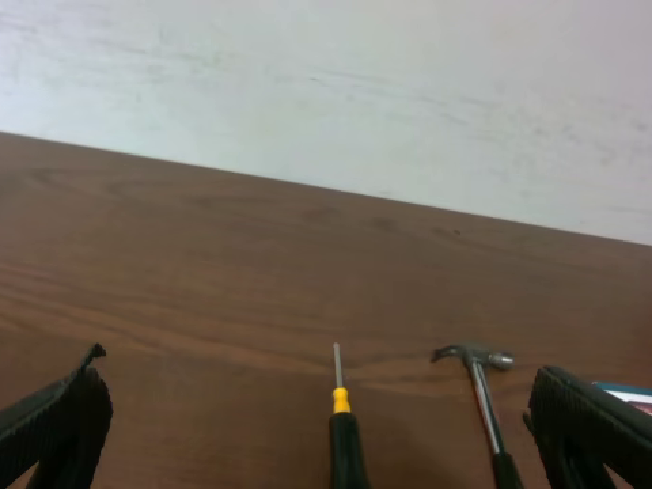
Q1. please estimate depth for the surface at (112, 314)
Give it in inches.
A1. 13.3

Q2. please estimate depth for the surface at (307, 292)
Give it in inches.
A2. 16.1

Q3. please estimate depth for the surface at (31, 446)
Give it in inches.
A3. 2.7

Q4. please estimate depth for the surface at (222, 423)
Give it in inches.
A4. 10.9

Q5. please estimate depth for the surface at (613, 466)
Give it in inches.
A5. 2.8

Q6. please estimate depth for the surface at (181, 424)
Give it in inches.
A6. 10.6

